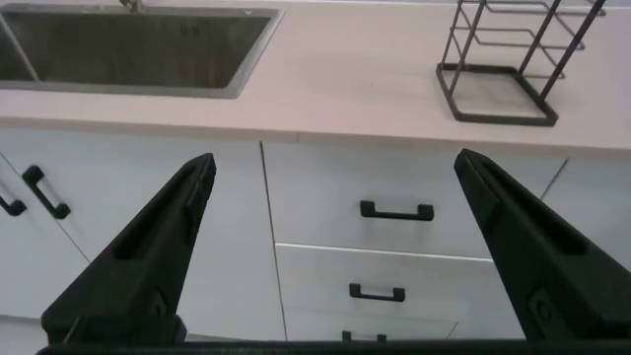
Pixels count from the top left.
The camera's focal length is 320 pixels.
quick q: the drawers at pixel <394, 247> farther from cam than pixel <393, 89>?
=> yes
